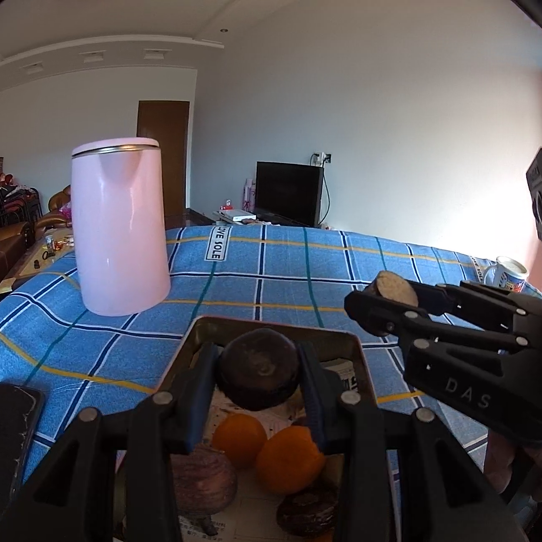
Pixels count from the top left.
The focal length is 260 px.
Which vertical rule-of-thirds line is the tall pink kettle farther from: right or left?
Answer: right
If you ran a tape measure from the lens to each object, which of the tall pink kettle or the dark brown round fruit at <258, 365> would give the larger reading?
Answer: the tall pink kettle
If I poke the tall pink kettle on its left side, will it slide toward the centre of the photo?
Answer: yes
If the tall pink kettle and the dark brown round fruit at <258, 365> swapped places, would the tall pink kettle end up closer to the camera than it is now?
Answer: yes
Suppose you set the dark brown round fruit at <258, 365> and the tall pink kettle one over the other. Which one could fully conceal the other beneath it, the tall pink kettle or the dark brown round fruit at <258, 365>?
Answer: the tall pink kettle
